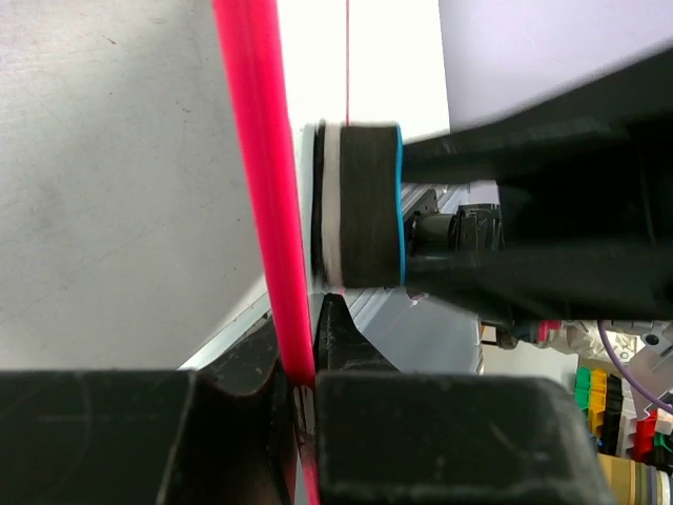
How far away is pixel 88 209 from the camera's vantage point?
226 mm

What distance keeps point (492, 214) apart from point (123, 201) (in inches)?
16.30

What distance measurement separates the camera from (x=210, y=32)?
0.937 feet

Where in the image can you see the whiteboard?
(318, 68)

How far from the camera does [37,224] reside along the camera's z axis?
0.20 metres

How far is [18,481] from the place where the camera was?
0.03m

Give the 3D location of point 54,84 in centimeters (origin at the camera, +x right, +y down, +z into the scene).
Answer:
(-13.9, -8.7, 20.7)

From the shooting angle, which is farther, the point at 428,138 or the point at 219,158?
the point at 219,158

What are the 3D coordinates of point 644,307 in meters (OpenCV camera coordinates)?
(0.076, 0.012, 0.099)

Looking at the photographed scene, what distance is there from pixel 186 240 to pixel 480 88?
642 millimetres

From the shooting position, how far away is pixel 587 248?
4.06 inches

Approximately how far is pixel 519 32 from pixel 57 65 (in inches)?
26.91

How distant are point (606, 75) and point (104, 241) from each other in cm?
24.0

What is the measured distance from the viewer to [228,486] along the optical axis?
0.165ft

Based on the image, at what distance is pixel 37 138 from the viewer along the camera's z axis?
0.20 meters

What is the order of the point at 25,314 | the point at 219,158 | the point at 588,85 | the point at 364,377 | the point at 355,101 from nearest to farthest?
the point at 364,377 < the point at 588,85 < the point at 25,314 < the point at 219,158 < the point at 355,101

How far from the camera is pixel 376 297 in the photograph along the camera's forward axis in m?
0.53

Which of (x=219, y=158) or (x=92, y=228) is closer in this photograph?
(x=92, y=228)
